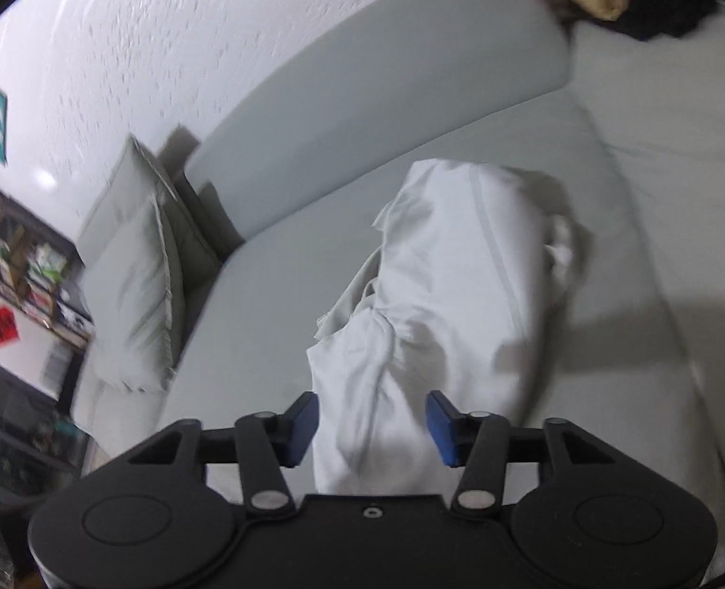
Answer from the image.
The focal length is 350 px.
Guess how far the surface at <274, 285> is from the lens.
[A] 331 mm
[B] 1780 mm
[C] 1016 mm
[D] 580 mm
D
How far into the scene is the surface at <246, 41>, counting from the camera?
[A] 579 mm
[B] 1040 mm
A
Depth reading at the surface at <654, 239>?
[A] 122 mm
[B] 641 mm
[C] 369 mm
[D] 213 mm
D
